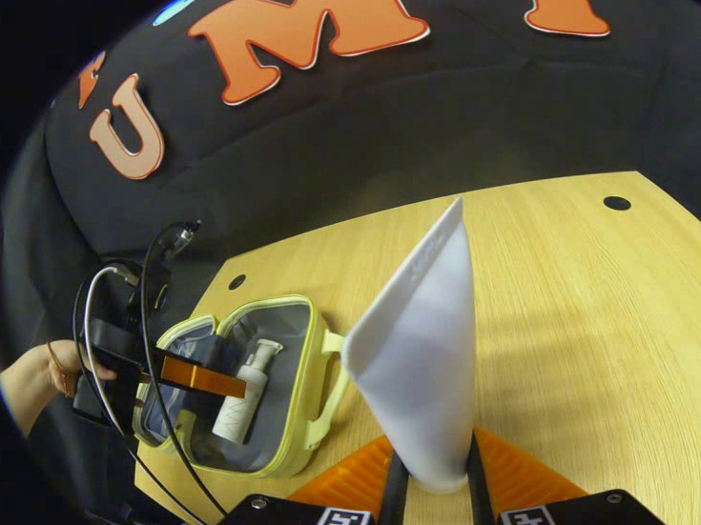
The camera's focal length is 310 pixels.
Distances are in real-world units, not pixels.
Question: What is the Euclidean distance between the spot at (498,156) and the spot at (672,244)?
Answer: 36.9cm.

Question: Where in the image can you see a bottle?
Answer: (245,407)

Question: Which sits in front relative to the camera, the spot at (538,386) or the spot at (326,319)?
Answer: The spot at (538,386).

